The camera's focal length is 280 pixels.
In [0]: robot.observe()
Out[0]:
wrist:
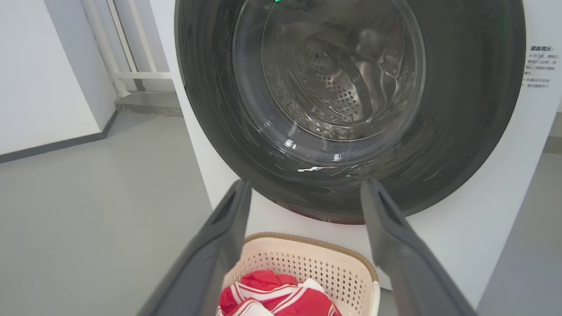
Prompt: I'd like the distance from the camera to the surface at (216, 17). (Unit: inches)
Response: 15.4

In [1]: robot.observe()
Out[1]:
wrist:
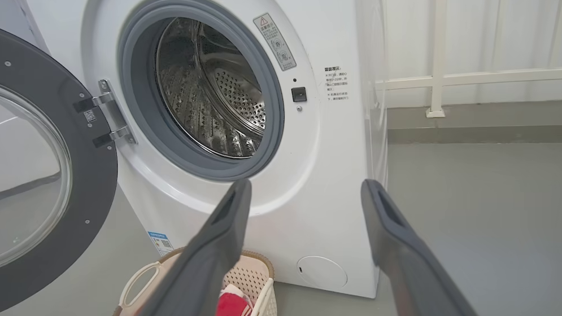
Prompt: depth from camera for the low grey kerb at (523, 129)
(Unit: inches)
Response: 35.9

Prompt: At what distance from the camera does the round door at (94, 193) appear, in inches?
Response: 20.8

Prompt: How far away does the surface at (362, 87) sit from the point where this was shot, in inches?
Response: 13.7

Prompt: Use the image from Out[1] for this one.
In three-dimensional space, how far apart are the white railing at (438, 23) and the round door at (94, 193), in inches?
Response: 42.6

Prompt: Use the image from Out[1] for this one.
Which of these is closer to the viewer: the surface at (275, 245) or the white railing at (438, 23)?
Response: surface at (275, 245)

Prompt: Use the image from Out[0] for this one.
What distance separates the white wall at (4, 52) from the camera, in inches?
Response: 47.1

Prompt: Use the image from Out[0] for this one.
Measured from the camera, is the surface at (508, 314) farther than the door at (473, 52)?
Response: Yep.

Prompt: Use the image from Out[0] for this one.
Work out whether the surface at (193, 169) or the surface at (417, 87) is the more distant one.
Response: surface at (193, 169)

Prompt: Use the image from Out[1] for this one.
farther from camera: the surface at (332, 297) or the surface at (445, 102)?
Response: surface at (445, 102)

